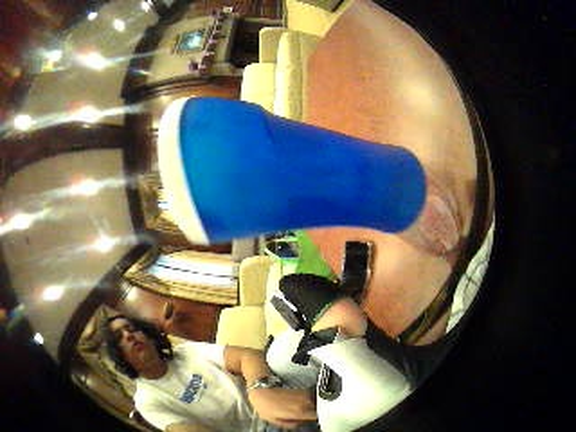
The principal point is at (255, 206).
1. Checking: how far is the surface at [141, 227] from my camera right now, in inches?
roughly 144.6 in
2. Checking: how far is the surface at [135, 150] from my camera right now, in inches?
roughly 112.4 in
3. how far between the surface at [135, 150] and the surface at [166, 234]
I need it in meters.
roughly 2.640 m
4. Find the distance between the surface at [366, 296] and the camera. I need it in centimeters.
roughly 18.3 cm
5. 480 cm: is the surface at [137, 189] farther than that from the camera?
no
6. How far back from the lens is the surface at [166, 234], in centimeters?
roughly 382.4 cm
